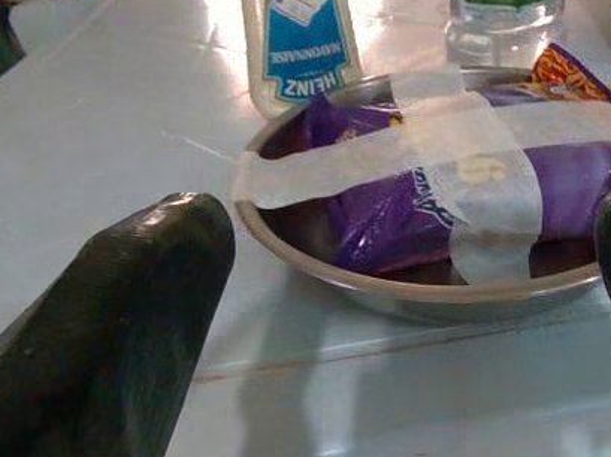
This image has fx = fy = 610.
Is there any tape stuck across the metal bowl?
Yes, there is.
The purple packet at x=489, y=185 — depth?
18.1 cm.
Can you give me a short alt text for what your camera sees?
A purple packet taped into a metal bowl on a pale, shiny surface, with a Heinz mayonnaise bottle behind it.
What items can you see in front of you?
A metal bowl, a purple packet, pale tape, a mayonnaise bottle and part of a clear container.
